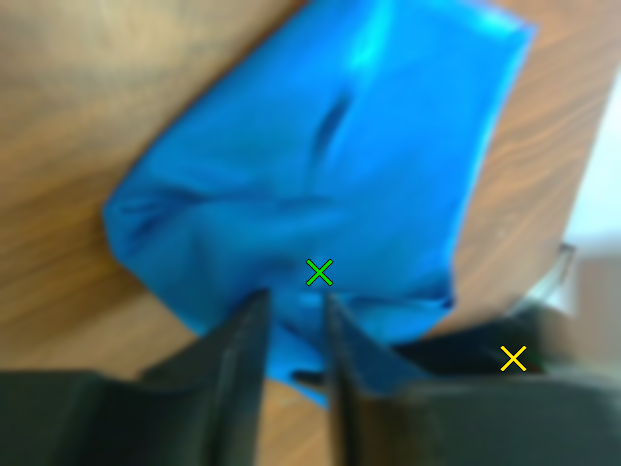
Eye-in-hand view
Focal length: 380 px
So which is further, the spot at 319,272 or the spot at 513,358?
the spot at 319,272
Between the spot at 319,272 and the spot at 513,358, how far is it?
104 millimetres
